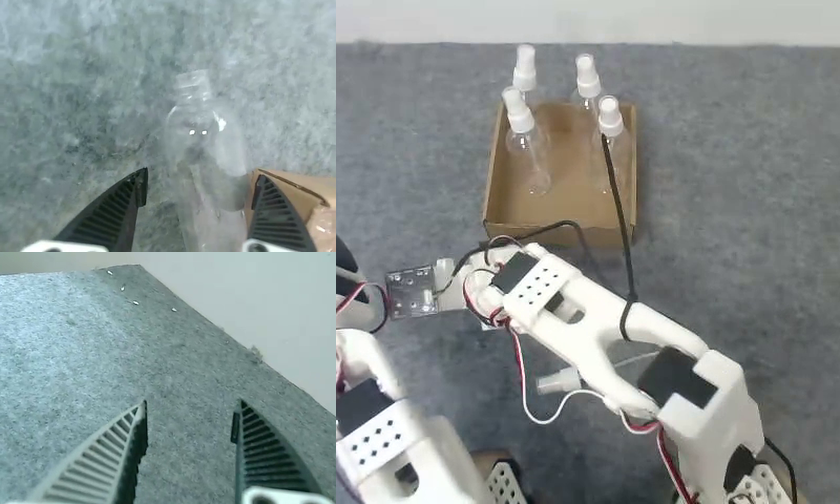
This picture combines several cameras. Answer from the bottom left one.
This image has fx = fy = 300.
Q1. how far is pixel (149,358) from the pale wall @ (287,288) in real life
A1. ~25.2 centimetres

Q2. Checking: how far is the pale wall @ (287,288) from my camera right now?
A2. ~47.1 centimetres

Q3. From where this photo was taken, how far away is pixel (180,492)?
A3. ~28.2 centimetres

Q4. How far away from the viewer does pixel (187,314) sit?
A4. ~56.9 centimetres

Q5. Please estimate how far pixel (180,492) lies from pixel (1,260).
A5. ~112.8 centimetres

